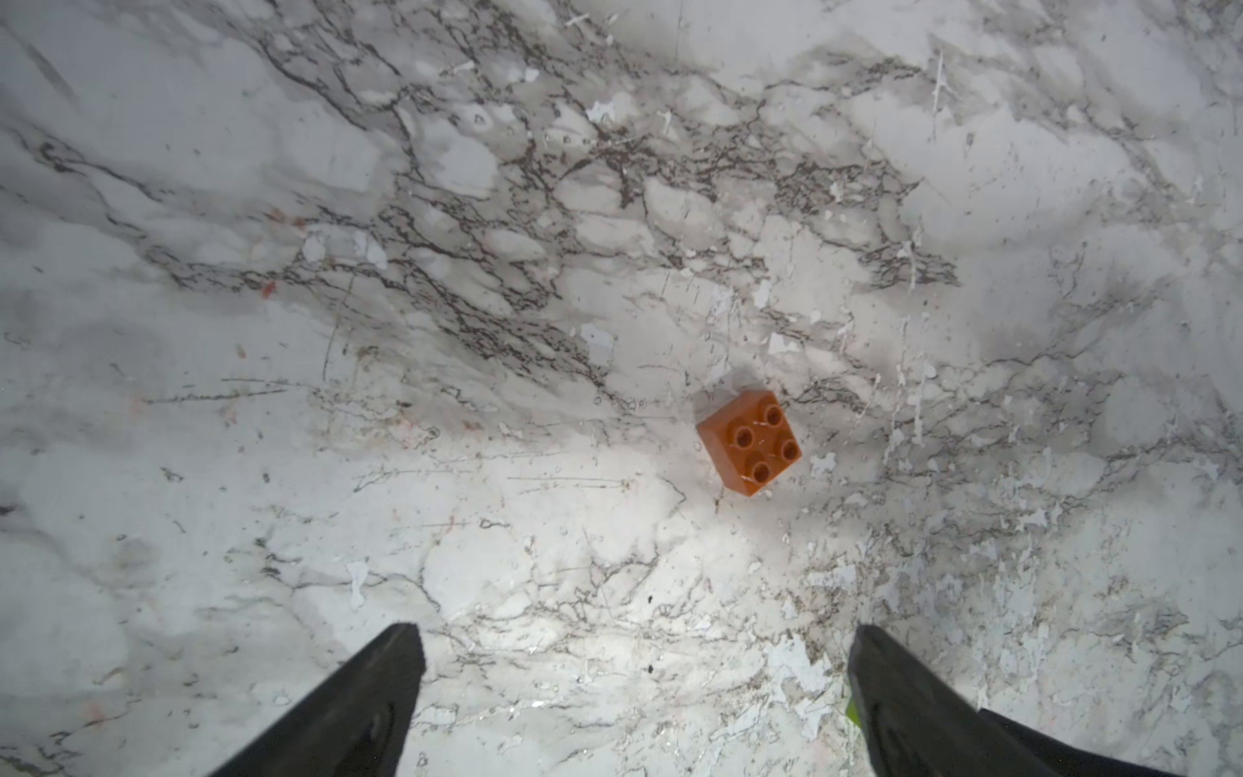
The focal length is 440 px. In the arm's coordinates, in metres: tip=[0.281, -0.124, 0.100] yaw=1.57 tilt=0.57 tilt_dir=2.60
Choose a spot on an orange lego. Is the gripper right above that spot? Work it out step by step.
Orange lego: pixel (749, 442)
Where the gripper would land: (560, 529)
Error right in the image: about 0.072 m
Error up in the image: about 0.033 m
Image right, in the arm's axes = (cos(yaw), sin(yaw)) = (cos(1.57), sin(1.57)) = (0.001, 1.000)
Image up, in the arm's axes = (-sin(yaw), cos(yaw)) = (-1.000, 0.001)
Move = error right * image right + error up * image up = 0.072 * (0.001, 1.000) + 0.033 * (-1.000, 0.001) = (-0.033, 0.072) m
Goal = tip + move = (0.281, -0.124) + (-0.033, 0.072) = (0.248, -0.052) m
Distance to move = sqrt((-0.033)^2 + 0.072^2) = 0.079 m
Lined up (within 0.02 m)? 0.079 >= 0.02, so no
